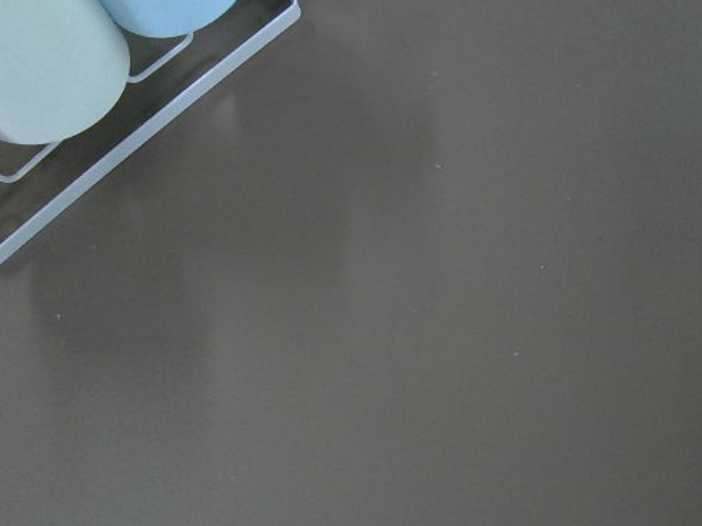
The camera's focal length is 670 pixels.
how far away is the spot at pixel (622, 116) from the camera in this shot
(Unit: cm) That's 34 cm.
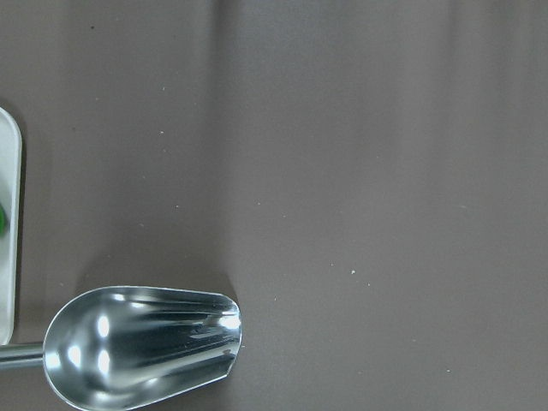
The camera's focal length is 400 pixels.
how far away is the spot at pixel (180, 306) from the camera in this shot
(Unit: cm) That's 33 cm.
